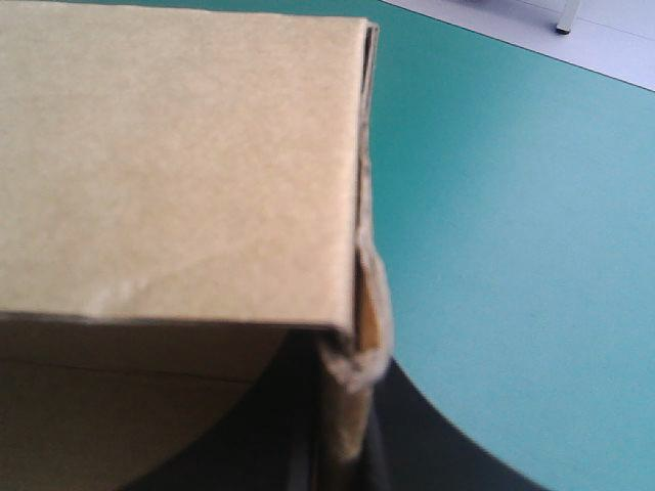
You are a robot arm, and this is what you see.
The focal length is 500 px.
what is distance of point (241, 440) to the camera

Roughly 7.1 centimetres.

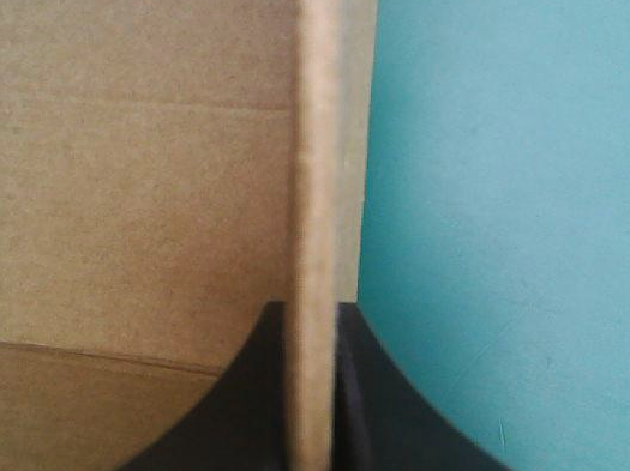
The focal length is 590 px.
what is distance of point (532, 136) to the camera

Roughly 26.3 centimetres.

